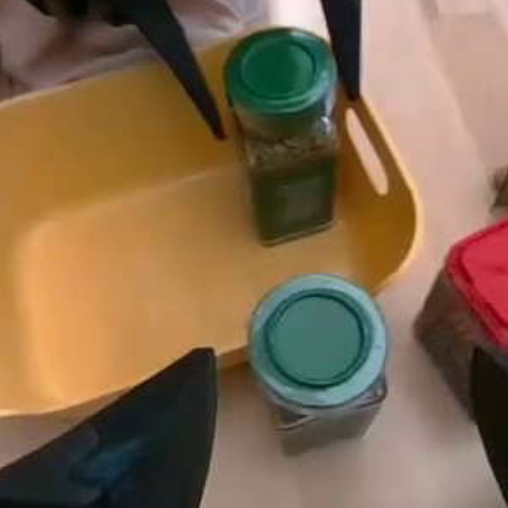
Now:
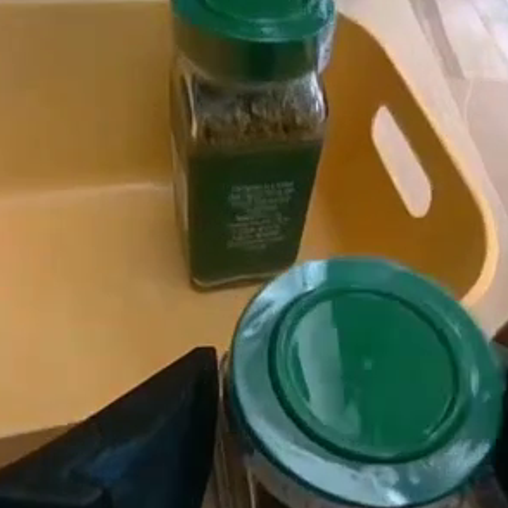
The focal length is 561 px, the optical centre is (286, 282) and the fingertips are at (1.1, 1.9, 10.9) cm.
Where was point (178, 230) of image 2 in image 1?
[246, 212]
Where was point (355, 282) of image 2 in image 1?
[311, 290]
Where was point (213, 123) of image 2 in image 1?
[263, 155]
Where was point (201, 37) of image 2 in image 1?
[249, 111]
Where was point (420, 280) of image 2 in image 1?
[347, 287]
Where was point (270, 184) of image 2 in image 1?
[305, 180]
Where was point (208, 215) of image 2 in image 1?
[265, 205]
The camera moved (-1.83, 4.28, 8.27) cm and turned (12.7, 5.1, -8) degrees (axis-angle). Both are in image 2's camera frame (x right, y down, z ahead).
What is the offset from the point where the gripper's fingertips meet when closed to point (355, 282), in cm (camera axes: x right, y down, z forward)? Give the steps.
Same point in image 1: (311, 290)
Lens distortion: small
Without the rotation = (311, 290) rotated by (-12.7, -5.1, 8) degrees = (251, 417)
Parallax in y = 417 - 282 = 135 px
Pixels from centre = 417 - 282 = 135 px
Depth = (focal length * move down - pixels from centre * move ahead) / parallax = (561 * 4.28 - 135 * 8.27) / 135 = (2401.08 - 1116.45) / 135 = 1284.63 / 135 = 9.5 cm
Right of the camera = (x - centre x) * depth / focal length = (355 - 286) * 9.5 / 561 = 1.2 cm
Down from the camera = (y - centre y) * depth / focal length = (282 - 282) * 9.5 / 561 = 0.0 cm
From the fingertips = (right, down, depth) - fingertips = (1.2, 0.0, 9.5) - (1.1, 1.9, 10.9) = (0.1, -1.9, -1.4) cm
Between the fingers? no
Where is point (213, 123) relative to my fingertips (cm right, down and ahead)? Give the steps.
Same point in image 1: (263, 155)
Lens distortion: small
Without the rotation = (263, 155) rotated by (-12.7, -5.1, 8) degrees = (223, 275)
Parallax in y = 275 - 123 = 152 px
Pixels from centre = 275 - 282 = -7 px
Depth = (focal length * move down - pixels from centre * move ahead) / parallax = (561 * 4.28 - (-7) * 8.27) / 152 = (2401.08 - (-57.89)) / 152 = 2458.97 / 152 = 16.2 cm
Right of the camera = (x - centre x) * depth / focal length = (213 - 286) * 16.2 / 561 = -2.1 cm
Down from the camera = (y - centre y) * depth / focal length = (123 - 282) * 16.2 / 561 = -4.6 cm
From the fingertips = (right, down, depth) - fingertips = (-2.1, -4.6, 16.2) - (1.1, 1.9, 10.9) = (-3.2, -6.5, 5.3) cm
Between the fingers? no
